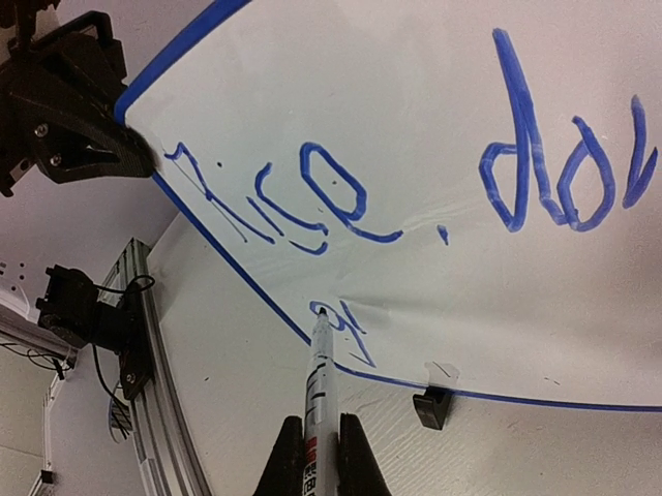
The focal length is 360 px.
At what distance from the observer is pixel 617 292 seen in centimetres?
8.0

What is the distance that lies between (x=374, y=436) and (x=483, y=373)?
104 mm

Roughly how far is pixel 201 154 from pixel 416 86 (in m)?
0.08

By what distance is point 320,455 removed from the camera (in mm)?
82

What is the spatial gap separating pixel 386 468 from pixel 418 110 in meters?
0.22

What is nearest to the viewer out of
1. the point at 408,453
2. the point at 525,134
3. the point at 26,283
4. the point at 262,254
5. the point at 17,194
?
the point at 525,134

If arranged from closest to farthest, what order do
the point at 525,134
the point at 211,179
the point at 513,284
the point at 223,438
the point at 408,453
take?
the point at 525,134 → the point at 513,284 → the point at 211,179 → the point at 408,453 → the point at 223,438

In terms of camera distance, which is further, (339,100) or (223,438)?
(223,438)

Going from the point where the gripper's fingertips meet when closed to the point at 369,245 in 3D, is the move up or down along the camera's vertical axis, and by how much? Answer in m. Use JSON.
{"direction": "up", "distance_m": 0.052}

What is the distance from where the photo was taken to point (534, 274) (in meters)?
0.09

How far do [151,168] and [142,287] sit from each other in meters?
0.44

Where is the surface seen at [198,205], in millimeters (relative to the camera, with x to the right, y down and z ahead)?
(-54, -19, 147)

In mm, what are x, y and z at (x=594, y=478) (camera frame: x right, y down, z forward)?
(147, 125, 126)

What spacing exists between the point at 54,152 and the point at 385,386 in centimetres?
24.6

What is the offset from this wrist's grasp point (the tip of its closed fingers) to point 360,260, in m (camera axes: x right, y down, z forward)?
(0.011, -0.047, 0.033)

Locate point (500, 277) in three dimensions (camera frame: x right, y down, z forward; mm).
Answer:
(54, 9, 100)

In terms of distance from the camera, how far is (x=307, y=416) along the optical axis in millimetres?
99

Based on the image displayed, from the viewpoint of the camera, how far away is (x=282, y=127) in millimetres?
94

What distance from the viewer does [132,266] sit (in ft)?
1.85

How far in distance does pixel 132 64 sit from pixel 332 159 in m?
0.52

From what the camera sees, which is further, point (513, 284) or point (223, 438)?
point (223, 438)

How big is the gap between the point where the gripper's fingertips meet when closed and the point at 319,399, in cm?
1.2

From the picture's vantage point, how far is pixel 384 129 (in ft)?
0.26

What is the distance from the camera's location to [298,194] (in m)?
0.11

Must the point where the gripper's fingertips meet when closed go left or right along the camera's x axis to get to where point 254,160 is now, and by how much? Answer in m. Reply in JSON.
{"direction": "left", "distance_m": 0.024}

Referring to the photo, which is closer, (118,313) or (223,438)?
(223,438)

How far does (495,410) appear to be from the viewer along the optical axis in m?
0.18
